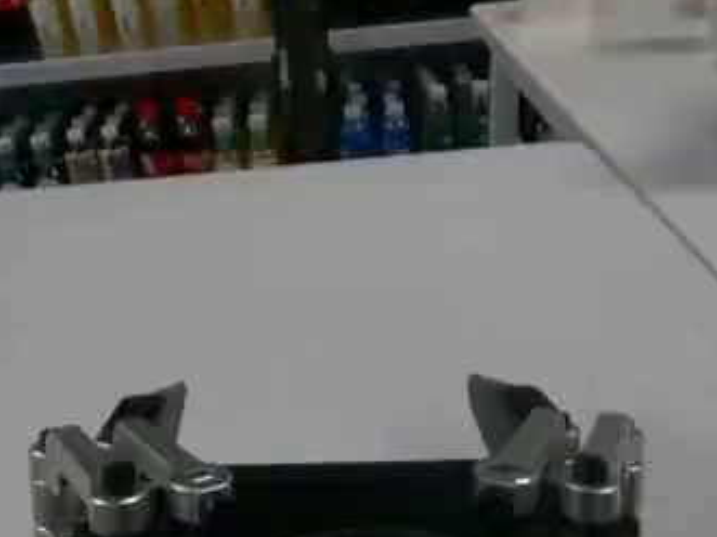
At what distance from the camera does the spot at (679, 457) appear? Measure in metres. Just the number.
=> 0.321
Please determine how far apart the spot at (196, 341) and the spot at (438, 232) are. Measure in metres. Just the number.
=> 0.187
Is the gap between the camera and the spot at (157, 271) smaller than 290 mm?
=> no
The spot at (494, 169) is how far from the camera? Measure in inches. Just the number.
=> 23.0
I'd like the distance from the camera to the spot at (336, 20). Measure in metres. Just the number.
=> 1.265
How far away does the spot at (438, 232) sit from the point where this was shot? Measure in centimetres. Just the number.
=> 50.1
